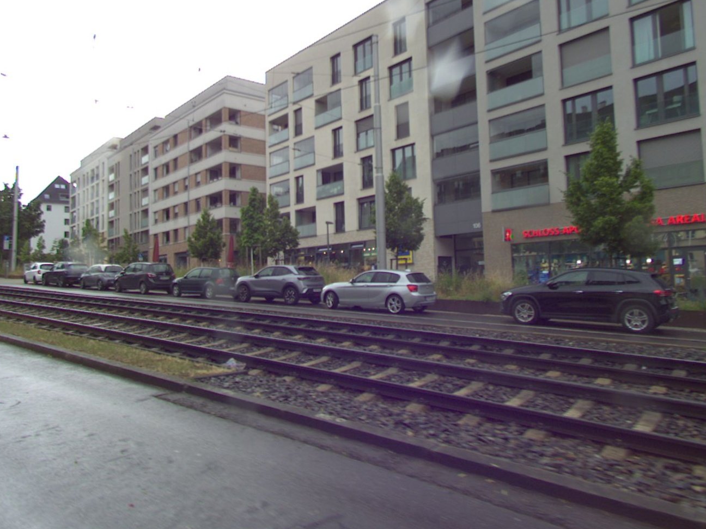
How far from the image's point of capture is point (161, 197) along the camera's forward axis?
6811 centimetres

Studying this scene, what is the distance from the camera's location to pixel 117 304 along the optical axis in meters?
19.2

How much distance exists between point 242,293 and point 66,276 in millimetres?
16698

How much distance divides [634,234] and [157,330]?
1543cm

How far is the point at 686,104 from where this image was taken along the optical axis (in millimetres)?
24685

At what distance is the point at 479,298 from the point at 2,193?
5911 centimetres

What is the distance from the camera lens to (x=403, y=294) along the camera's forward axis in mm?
17830

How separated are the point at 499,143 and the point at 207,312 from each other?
21.3 metres

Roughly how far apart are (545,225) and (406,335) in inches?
780

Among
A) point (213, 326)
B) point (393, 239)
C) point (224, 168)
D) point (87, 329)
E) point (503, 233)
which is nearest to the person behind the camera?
point (87, 329)

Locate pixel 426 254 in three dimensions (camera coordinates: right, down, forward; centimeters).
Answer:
(464, -63, 3530)

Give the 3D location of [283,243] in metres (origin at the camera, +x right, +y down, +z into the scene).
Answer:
(-4.67, -1.38, 35.90)

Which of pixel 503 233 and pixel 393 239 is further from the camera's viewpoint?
pixel 503 233

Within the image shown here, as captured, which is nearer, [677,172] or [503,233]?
[677,172]

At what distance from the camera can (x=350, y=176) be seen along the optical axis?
1602 inches

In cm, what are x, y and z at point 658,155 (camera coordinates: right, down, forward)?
(1368, -479, 2547)

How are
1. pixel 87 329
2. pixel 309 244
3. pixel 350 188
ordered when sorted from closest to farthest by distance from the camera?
pixel 87 329 < pixel 350 188 < pixel 309 244

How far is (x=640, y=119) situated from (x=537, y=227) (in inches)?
269

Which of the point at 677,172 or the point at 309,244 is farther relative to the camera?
the point at 309,244

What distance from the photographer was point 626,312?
14205 mm

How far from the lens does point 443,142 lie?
118 ft

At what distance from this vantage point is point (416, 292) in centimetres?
1777

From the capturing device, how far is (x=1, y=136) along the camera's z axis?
3400 centimetres
